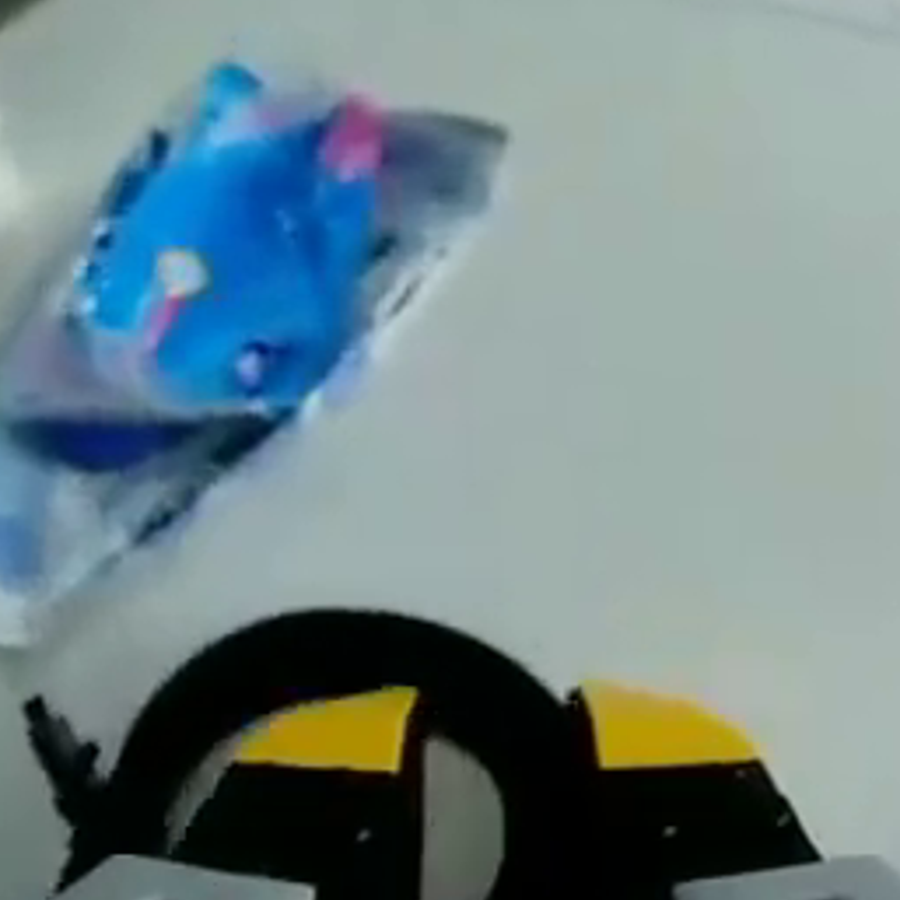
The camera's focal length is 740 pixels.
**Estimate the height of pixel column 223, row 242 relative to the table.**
2.4 cm

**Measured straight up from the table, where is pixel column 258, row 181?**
2.5 cm

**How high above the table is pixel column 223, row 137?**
3.7 cm

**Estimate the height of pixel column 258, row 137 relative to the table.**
3.0 cm

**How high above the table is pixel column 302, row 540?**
0.0 cm

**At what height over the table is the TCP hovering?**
2.1 cm

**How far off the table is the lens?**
15.4 cm

